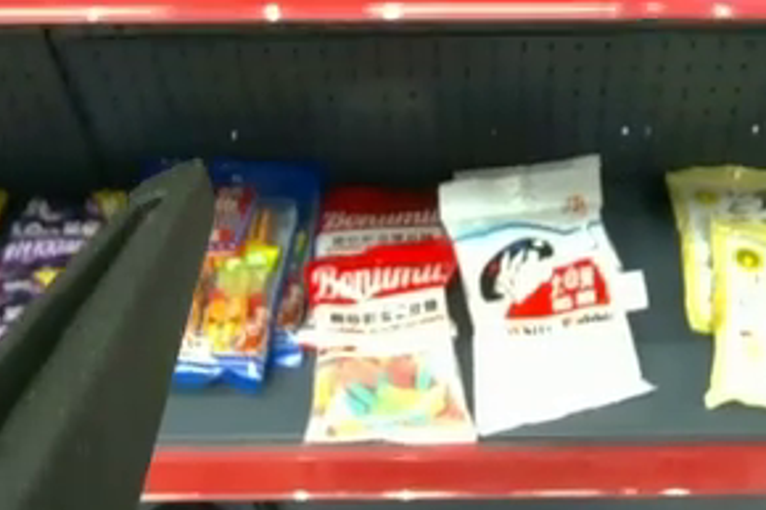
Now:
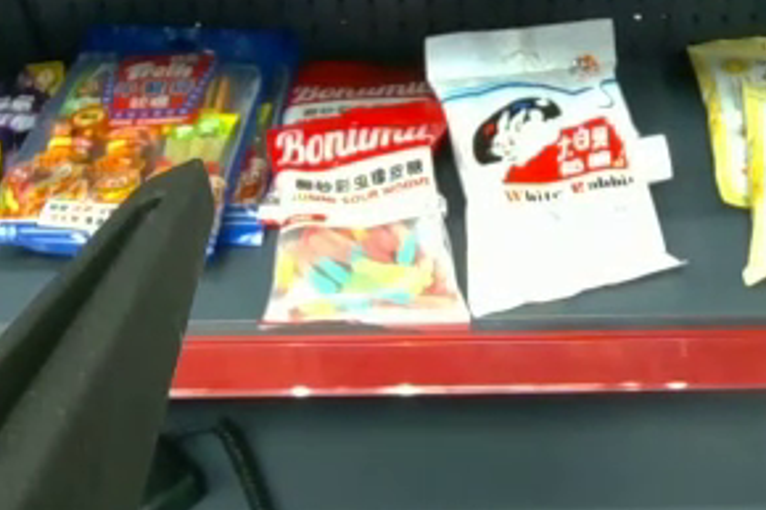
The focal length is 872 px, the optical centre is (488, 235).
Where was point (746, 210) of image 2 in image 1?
[710, 336]
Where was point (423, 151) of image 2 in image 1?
[438, 291]
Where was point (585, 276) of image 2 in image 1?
[571, 400]
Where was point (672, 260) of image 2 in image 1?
[645, 385]
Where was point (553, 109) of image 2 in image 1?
[547, 249]
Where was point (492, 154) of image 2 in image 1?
[496, 292]
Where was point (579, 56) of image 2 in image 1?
[570, 197]
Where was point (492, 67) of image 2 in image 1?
[496, 208]
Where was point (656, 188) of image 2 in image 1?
[633, 317]
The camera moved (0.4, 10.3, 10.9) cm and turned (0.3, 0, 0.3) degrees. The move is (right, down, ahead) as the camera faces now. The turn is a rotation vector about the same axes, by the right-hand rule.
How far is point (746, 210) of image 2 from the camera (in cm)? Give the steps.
Same point in image 1: (710, 336)
Lens distortion: small
Without the rotation = (710, 336) rotated by (-0.3, 0, -0.3) degrees = (711, 339)
Shift in y = 339 - 210 = 129 px
Pixels from centre = 339 - 235 = 104 px
Depth = (focal length * move down - pixels from centre * move ahead) / shift = (872 * 10.3 - 104 * 10.9) / 129 = (8981.6 - 1133.6) / 129 = 7848 / 129 = 60.8 cm
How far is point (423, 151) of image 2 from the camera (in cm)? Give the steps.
Same point in image 1: (438, 291)
Lens distortion: small
Without the rotation = (438, 291) rotated by (-0.3, 0, -0.3) degrees = (438, 296)
Shift in y = 296 - 151 = 145 px
Pixels from centre = 296 - 235 = 61 px
Depth = (focal length * move down - pixels from centre * move ahead) / shift = (872 * 10.3 - 61 * 10.9) / 145 = (8981.6 - 664.9) / 145 = 8316.7 / 145 = 57.4 cm
